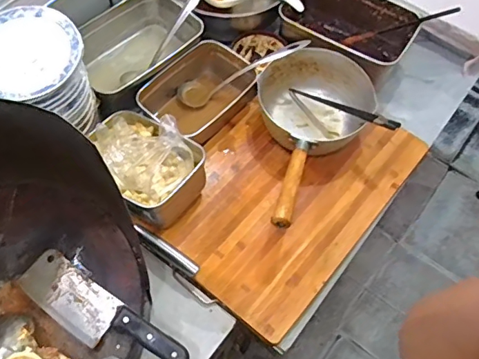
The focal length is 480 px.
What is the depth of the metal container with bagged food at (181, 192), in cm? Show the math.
Edges: (153, 120), (154, 227)
Physical size ≈ 16.9 cm
Size in pixels = √((154 - 153)² + (227 - 120)²) = 107 px
Distance from the camera = focal length × physical size / size in pixels = 480 × 16.9 / 107 = 75.8 cm
